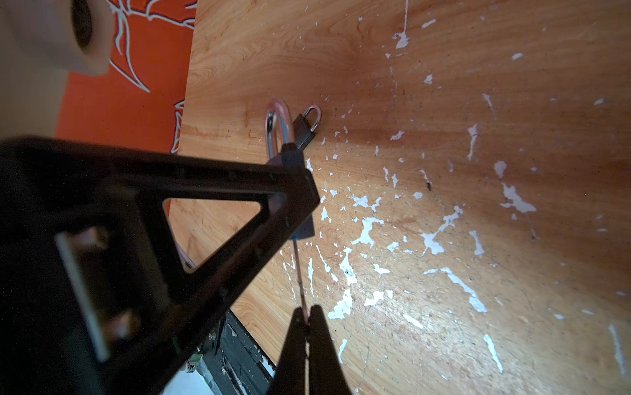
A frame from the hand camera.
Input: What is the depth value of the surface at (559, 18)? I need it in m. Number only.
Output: 0.128
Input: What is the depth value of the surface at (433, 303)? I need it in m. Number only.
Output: 0.161
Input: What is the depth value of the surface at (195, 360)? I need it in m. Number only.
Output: 0.401
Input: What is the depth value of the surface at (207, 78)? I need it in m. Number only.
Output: 0.478
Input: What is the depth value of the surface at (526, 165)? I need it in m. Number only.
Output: 0.133
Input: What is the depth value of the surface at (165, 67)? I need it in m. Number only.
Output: 0.575
